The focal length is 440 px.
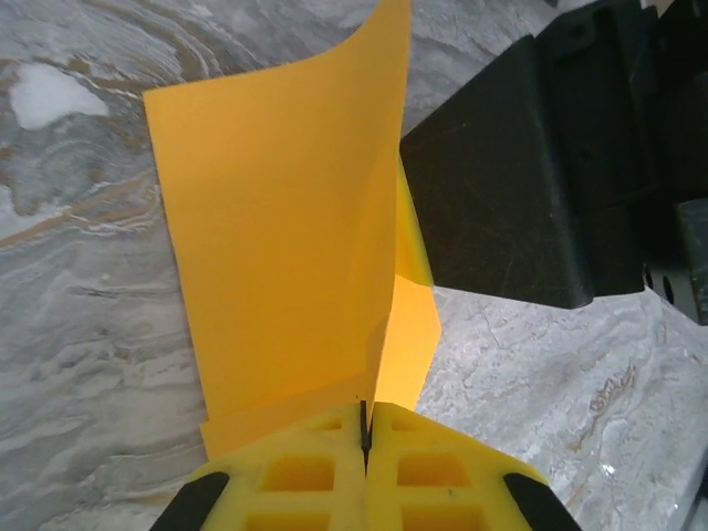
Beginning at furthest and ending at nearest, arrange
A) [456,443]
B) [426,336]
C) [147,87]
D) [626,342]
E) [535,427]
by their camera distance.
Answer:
1. [626,342]
2. [535,427]
3. [426,336]
4. [147,87]
5. [456,443]

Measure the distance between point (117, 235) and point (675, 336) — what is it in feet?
1.05

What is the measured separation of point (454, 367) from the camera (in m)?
0.18

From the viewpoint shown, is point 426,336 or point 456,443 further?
point 426,336

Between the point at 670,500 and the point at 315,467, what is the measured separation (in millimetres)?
270

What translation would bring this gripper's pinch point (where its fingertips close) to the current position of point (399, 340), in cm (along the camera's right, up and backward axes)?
(1.3, 0.8, -6.3)

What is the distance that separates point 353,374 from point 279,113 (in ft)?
0.30

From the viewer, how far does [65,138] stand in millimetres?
118

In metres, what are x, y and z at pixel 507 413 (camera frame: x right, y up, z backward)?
(0.064, -0.064, -0.188)

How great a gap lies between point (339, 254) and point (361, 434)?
7.9cm

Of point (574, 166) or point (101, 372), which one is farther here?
point (101, 372)

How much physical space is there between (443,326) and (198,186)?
0.11 meters

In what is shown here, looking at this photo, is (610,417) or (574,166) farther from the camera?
(610,417)

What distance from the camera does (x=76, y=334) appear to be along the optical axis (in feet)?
0.37

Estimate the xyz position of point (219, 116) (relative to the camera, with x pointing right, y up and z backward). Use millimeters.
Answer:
(-45, 48, -140)

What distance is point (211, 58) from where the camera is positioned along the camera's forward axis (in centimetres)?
14.5

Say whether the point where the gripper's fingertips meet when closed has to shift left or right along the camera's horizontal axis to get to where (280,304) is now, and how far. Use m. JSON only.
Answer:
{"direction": "left", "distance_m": 0.026}

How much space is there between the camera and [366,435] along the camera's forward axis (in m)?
0.07

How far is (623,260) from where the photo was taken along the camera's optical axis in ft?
0.29

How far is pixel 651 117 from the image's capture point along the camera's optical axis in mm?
82

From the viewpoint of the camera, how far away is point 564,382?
0.21m

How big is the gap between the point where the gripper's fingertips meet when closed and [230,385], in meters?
0.05

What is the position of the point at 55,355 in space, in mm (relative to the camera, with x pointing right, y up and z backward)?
(-77, -23, -109)

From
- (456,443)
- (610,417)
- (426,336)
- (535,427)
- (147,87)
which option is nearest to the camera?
(456,443)

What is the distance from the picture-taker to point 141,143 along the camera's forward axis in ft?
0.42

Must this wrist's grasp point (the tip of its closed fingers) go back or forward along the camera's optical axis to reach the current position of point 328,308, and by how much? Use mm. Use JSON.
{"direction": "forward", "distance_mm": 48}

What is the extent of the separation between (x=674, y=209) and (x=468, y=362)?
11.4 centimetres
